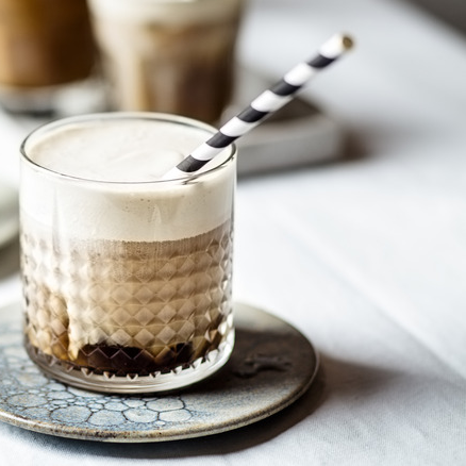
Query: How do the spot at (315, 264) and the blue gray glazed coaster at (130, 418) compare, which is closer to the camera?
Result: The blue gray glazed coaster at (130, 418).
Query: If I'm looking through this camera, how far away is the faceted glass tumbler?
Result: 62.9 centimetres.
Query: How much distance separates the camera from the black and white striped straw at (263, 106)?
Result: 59.6 centimetres.
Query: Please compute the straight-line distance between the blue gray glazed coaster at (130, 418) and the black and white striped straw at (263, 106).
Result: 12.6 centimetres.
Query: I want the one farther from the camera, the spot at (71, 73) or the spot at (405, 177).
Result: The spot at (71, 73).
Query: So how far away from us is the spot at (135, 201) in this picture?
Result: 61.7 centimetres.
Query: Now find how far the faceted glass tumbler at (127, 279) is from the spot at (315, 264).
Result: 17.9 centimetres.
